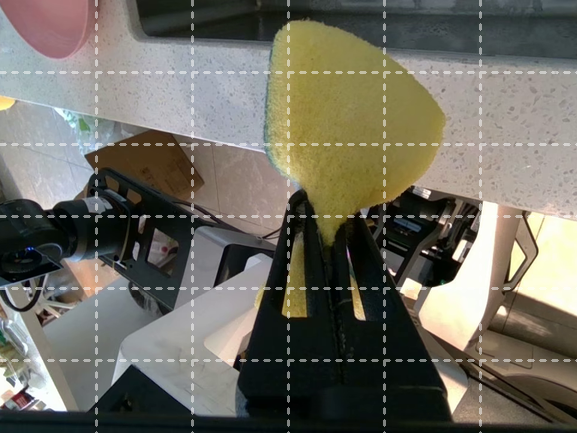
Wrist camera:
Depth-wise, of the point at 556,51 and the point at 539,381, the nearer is the point at 556,51.
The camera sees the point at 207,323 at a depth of 333 millimeters.
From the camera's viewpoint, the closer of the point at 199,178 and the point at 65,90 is the point at 65,90.
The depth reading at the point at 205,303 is 358 millimeters.
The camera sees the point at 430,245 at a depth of 1040 millimeters.
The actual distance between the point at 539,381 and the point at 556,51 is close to 1069 millimeters.
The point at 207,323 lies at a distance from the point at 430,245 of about 837 millimeters.
